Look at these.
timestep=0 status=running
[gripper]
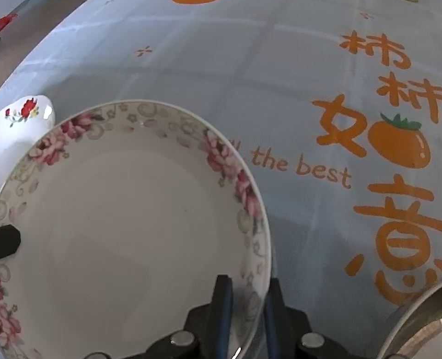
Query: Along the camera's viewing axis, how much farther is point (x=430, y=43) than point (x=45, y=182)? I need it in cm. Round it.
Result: approx. 9 cm
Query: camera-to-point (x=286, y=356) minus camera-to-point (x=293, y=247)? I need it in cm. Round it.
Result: approx. -10 cm
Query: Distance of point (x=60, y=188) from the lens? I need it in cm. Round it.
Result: approx. 17 cm
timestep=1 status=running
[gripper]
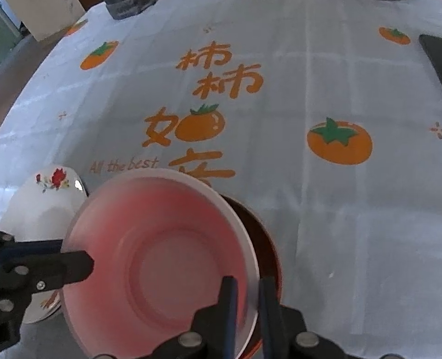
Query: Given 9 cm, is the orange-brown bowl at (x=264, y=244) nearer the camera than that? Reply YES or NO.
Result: NO
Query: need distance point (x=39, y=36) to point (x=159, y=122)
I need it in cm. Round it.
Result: approx. 440 cm
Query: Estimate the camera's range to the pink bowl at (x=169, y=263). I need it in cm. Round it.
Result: approx. 18 cm
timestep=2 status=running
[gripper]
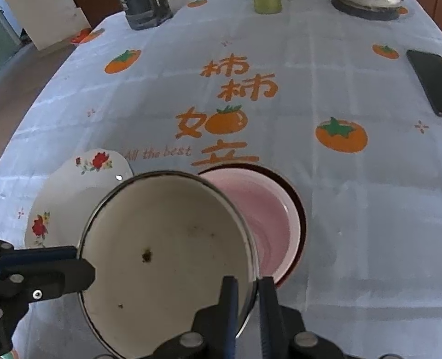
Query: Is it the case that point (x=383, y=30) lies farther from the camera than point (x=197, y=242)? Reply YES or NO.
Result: YES
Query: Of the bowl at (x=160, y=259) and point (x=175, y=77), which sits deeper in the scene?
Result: point (x=175, y=77)
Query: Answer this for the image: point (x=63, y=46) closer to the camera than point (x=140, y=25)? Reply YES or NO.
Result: NO
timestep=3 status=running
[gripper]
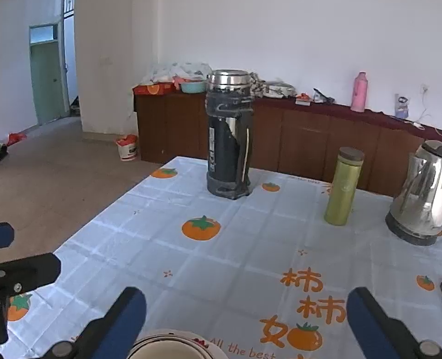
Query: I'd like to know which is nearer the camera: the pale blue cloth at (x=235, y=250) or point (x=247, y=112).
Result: the pale blue cloth at (x=235, y=250)
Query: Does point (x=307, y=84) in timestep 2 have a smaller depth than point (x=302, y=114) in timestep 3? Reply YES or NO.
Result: YES
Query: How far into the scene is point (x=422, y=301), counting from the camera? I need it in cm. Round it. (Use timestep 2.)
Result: approx. 20 cm
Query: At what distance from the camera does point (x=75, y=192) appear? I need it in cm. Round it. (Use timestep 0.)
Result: approx. 16 cm
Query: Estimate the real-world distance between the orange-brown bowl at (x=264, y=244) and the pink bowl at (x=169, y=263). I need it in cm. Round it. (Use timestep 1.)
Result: approx. 6 cm
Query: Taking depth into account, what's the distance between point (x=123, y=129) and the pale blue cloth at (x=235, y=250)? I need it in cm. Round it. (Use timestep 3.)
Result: approx. 354 cm
